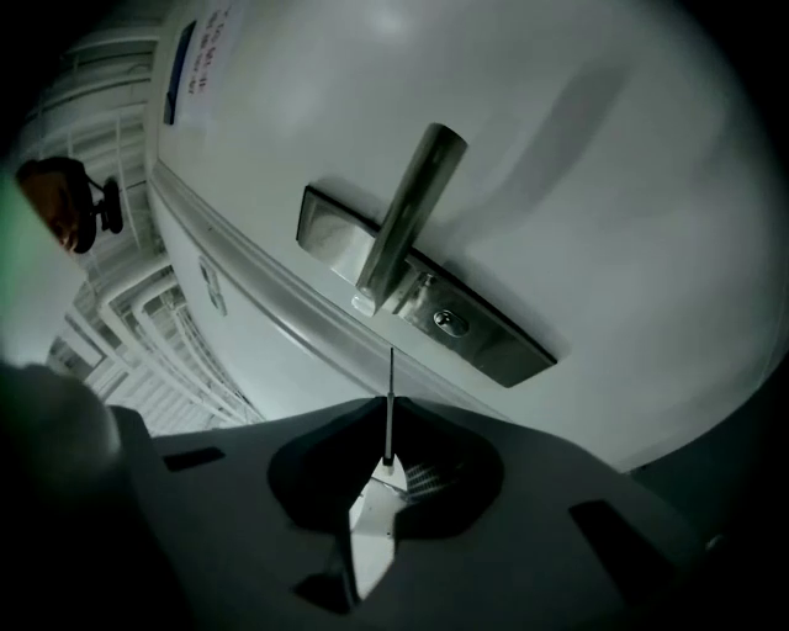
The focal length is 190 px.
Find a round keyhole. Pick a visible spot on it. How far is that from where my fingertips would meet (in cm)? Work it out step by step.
Where the fingertips would meet: at (381, 397), depth ≈ 10.7 cm
Round keyhole: at (448, 322), depth ≈ 18.9 cm
Forward = object depth - fingertip depth = 18.9 - 10.7 = 8.2 cm
Right of the fingertips ≈ 6.4 cm
Down from the fingertips ≈ -4.0 cm
Straight-line distance = sqrt(forward^2 + right^2 + down^2) = sqrt(8.2^2 + 6.4^2 + (-4.0)^2) = 11.1 cm
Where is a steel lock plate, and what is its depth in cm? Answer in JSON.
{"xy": [487, 345], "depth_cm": 18.7}
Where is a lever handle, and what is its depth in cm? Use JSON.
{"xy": [413, 215], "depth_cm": 9.5}
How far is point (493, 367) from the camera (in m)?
0.199
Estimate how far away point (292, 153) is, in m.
0.154
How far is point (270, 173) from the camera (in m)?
0.177
